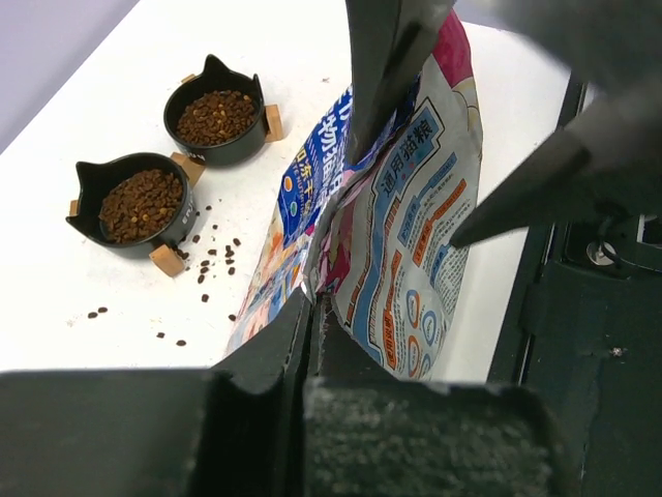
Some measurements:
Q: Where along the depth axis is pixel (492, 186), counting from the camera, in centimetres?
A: 49 centimetres.
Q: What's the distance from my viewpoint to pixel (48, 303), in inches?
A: 18 inches.
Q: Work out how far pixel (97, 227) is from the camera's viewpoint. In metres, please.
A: 0.47 metres.
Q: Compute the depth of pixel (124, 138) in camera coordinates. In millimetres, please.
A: 563 millimetres.
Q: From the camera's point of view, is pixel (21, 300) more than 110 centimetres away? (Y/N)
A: N.
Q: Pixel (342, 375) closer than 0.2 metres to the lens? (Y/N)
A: Y.
